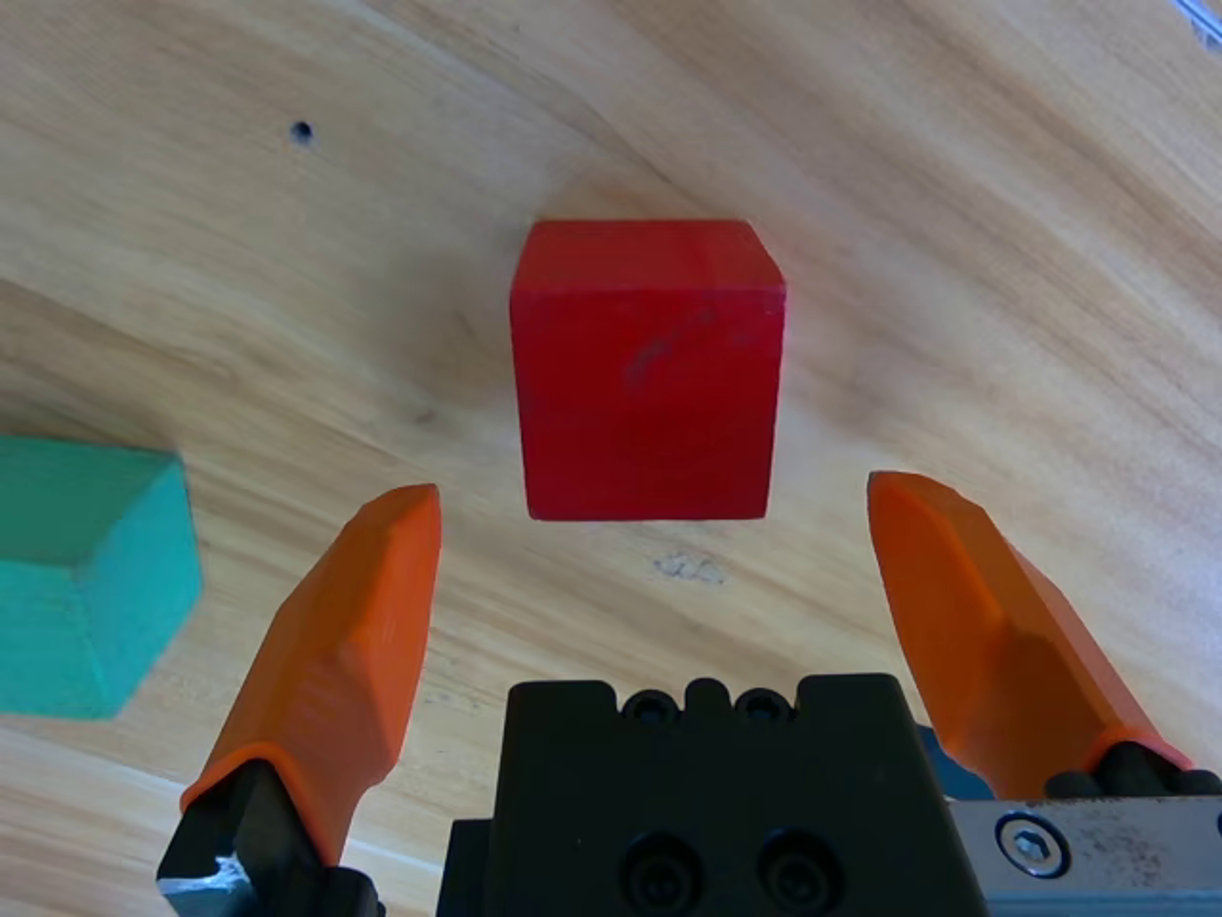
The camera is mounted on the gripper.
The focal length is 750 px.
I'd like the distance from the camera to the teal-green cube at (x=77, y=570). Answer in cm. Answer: Approx. 13.4 cm
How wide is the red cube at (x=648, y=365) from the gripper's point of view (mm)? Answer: Approx. 39 mm
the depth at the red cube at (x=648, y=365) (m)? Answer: Approx. 0.111 m
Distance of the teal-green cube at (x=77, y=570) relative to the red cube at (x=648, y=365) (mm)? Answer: Approx. 109 mm
